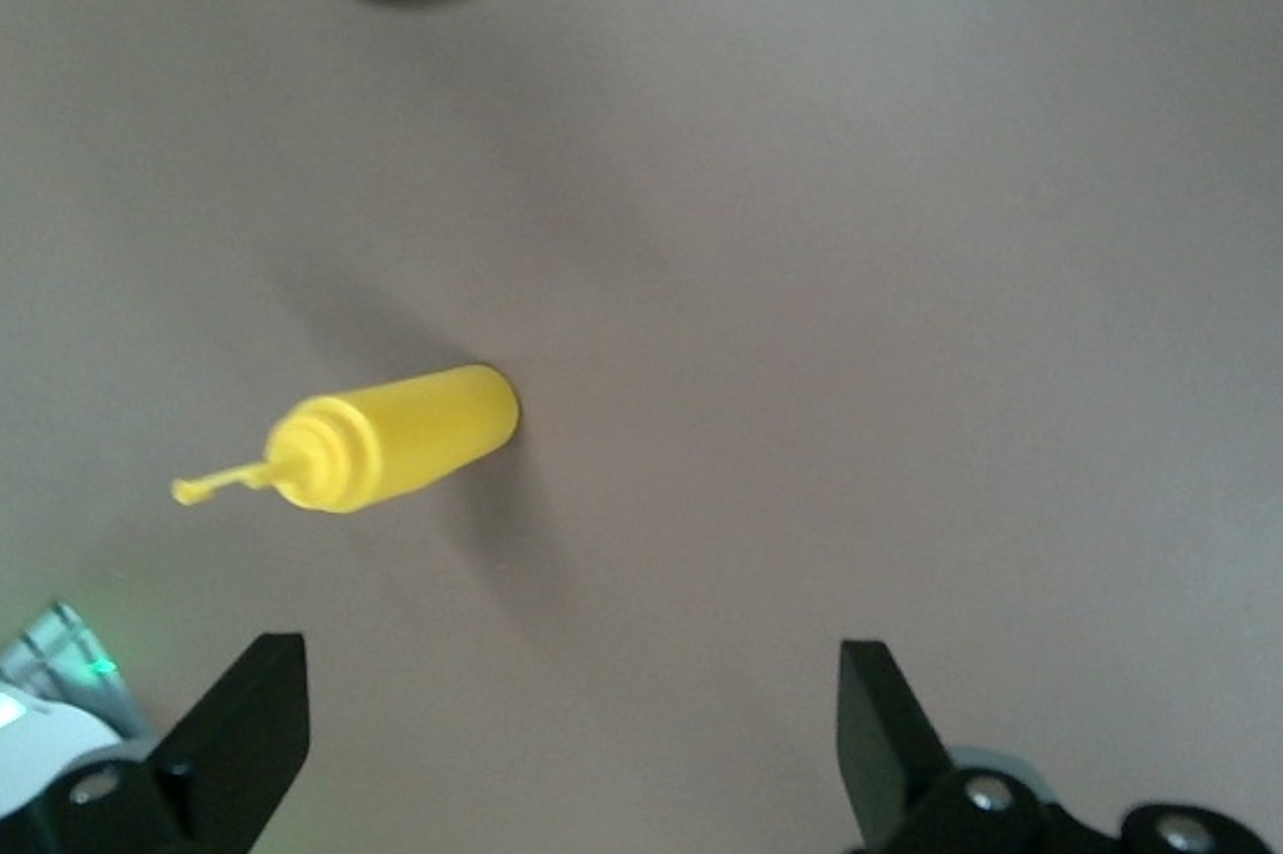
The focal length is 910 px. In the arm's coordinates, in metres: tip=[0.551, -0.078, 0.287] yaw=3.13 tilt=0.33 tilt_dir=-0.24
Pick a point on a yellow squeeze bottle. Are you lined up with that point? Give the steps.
Yellow squeeze bottle: at (345, 452)
Spot straight below the gripper: (801, 426)
Gap right in the image ≈ -0.150 m
Gap up in the image ≈ 0.007 m, ignoring height (the point only appears below the landing spot because of the viewpoint)
Image right, in the arm's axes = (cos(yaw), sin(yaw)) = (cos(3.13), sin(3.13)) = (-1.000, 0.012)
Image up, in the arm's axes = (-sin(yaw), cos(yaw)) = (-0.012, -1.000)
Move = gap right × image right + gap up × image up = -0.150 × (-1.000, 0.012) + 0.007 × (-0.012, -1.000) = (0.150, -0.009) m
Target = tip + move = (0.551, -0.078) + (0.150, -0.009) = (0.701, -0.087) m
Distance to move = √(0.150² + (-0.009)²) = 0.150 m
Lined up (within 0.02 m)? 0.150 ≥ 0.02, so no
